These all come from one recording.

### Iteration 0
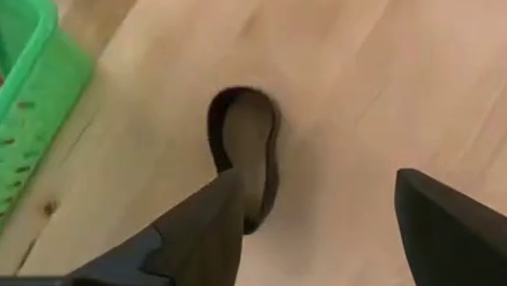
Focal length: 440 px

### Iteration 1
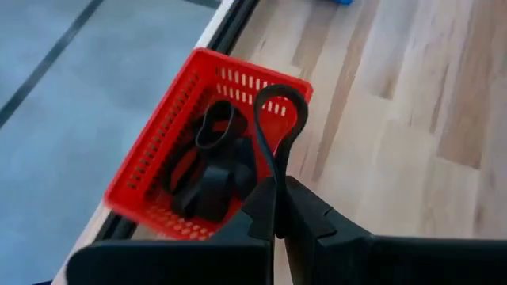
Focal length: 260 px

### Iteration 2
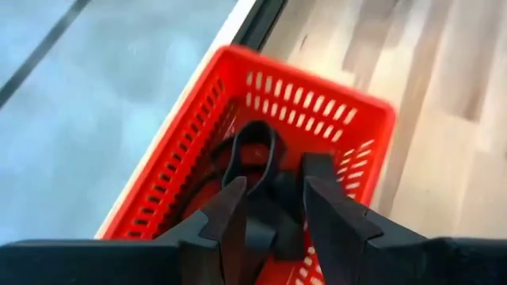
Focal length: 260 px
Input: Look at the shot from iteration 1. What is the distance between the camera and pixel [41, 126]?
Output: It's 1261 millimetres away.
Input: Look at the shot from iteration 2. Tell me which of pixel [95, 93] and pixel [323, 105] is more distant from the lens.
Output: pixel [95, 93]
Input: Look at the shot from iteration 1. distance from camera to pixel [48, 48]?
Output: Roughly 1430 millimetres from the viewpoint.
